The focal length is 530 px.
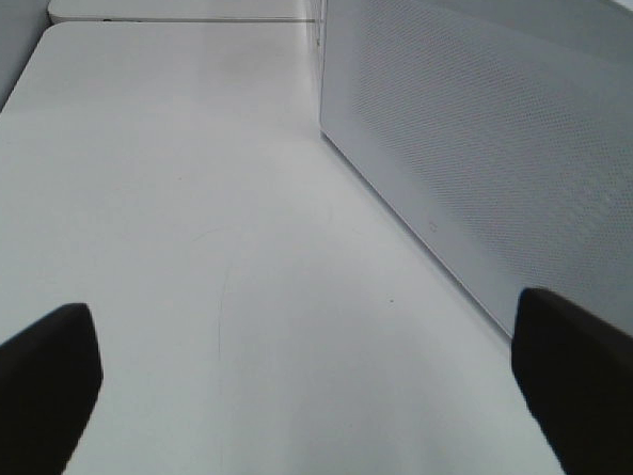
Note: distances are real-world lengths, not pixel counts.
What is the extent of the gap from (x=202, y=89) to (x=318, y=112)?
150mm

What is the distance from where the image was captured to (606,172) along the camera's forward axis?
269mm

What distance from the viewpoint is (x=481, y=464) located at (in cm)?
34.4

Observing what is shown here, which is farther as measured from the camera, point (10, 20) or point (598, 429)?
point (10, 20)

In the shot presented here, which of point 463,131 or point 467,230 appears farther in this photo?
point 467,230

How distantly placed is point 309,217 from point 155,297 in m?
0.15

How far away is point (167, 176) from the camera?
50.0 cm

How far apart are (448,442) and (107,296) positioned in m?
0.27

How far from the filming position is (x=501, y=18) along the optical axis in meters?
0.29

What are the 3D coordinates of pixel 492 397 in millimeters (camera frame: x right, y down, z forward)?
(121, 110, 372)

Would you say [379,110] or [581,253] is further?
[379,110]

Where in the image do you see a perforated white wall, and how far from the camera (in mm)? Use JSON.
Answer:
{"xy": [502, 146], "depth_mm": 326}

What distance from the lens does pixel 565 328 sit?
102 millimetres

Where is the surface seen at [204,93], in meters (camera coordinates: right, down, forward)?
(-0.126, -0.162, 0.584)

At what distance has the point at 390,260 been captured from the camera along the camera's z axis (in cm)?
44.3

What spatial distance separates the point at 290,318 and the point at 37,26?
532mm

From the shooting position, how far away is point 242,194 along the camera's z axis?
1.600 feet

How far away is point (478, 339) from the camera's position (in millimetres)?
399
